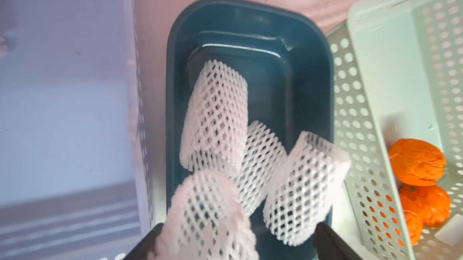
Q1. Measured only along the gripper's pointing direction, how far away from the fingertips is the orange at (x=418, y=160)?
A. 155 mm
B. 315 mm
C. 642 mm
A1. A

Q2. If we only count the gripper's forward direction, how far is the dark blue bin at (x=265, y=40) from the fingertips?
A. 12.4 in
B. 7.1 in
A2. B

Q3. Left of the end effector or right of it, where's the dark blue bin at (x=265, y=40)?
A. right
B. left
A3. A

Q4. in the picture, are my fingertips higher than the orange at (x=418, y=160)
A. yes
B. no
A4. B

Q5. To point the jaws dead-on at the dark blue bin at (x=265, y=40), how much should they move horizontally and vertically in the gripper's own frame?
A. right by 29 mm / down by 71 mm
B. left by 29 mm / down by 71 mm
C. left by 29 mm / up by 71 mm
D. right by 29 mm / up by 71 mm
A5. D

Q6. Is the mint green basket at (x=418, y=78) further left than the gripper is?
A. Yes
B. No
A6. B

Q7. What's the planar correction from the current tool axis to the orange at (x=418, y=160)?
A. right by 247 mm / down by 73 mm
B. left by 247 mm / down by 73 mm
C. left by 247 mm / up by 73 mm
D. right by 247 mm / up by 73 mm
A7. A

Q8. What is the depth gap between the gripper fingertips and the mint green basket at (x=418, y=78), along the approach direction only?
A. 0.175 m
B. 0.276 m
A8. B

